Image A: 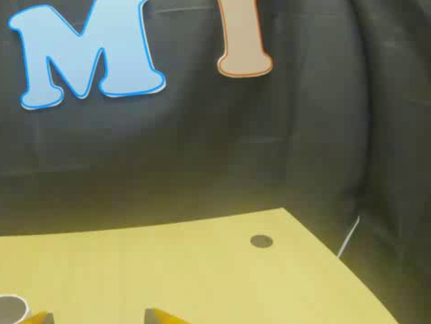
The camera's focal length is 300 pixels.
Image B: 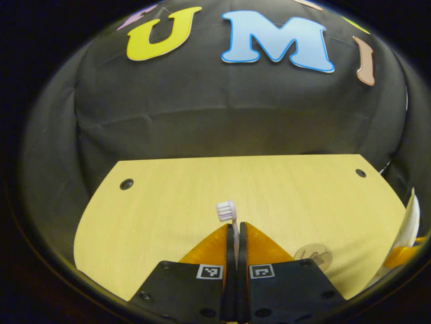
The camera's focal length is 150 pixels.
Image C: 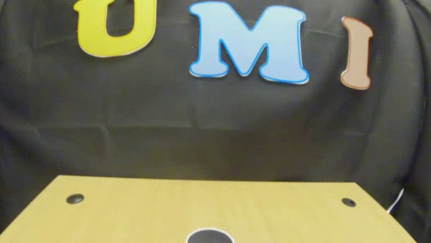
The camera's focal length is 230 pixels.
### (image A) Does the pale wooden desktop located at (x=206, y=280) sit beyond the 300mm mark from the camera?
yes

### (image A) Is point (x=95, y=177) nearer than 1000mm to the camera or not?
yes

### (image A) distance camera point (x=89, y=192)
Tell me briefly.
Somewhere near 649mm.

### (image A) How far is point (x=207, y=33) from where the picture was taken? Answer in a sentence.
Its depth is about 608mm.

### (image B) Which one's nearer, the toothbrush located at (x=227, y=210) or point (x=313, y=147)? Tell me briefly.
Closer: the toothbrush located at (x=227, y=210)

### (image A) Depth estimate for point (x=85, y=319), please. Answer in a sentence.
Its depth is about 366mm.

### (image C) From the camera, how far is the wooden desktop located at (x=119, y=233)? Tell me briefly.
Approximately 389mm.

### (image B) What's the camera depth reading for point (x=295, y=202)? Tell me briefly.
Roughly 305mm.

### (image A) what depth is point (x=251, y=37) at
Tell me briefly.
Estimated at 634mm.

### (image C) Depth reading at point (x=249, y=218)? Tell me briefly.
Maybe 502mm.

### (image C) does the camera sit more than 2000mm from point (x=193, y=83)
no

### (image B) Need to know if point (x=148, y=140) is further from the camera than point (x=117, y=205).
yes

